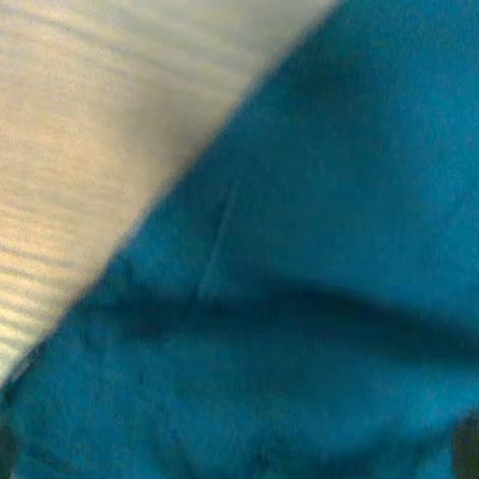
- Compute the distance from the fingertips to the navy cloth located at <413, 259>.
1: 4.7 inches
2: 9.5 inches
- 2
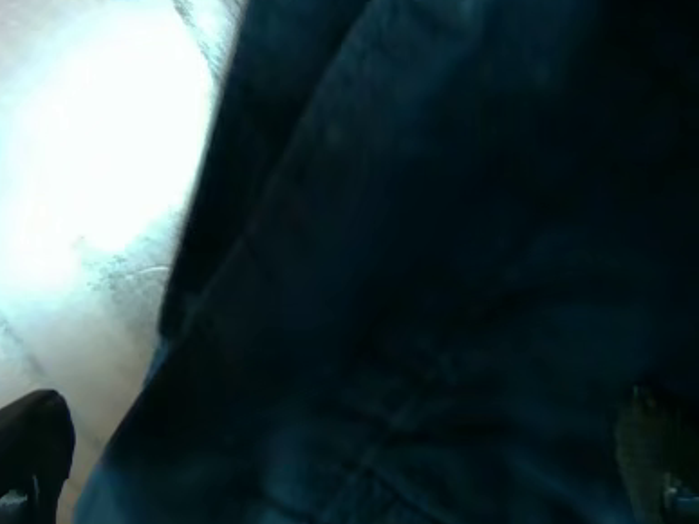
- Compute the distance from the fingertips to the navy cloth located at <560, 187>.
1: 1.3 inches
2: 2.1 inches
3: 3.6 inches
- 2
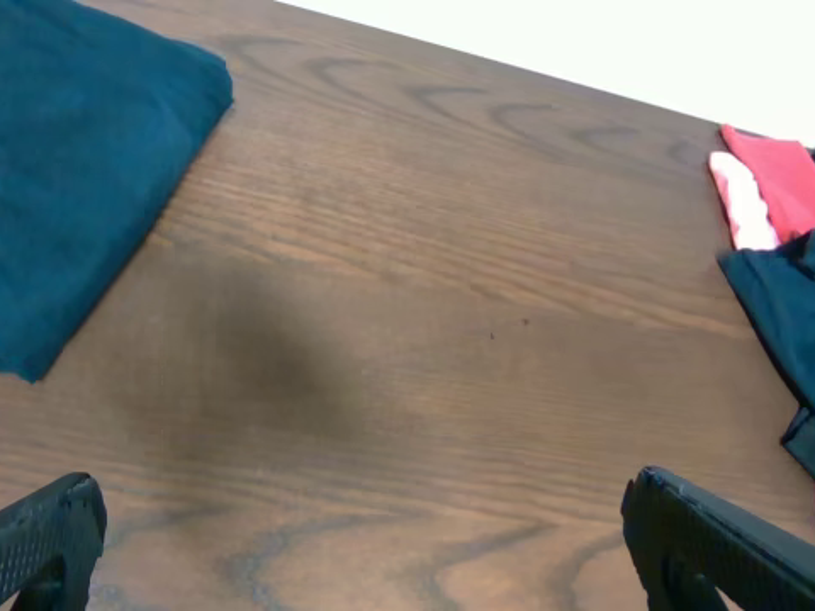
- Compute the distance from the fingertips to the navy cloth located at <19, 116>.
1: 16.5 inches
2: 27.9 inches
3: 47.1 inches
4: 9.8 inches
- 1
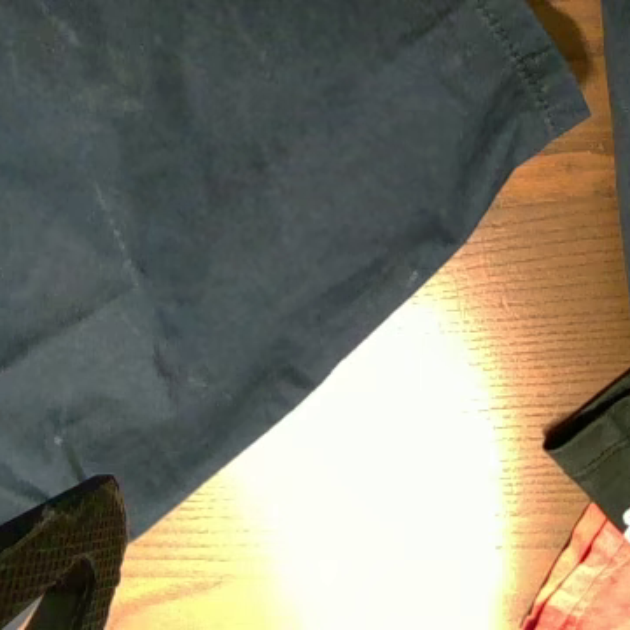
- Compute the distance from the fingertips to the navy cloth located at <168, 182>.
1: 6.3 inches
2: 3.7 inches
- 1
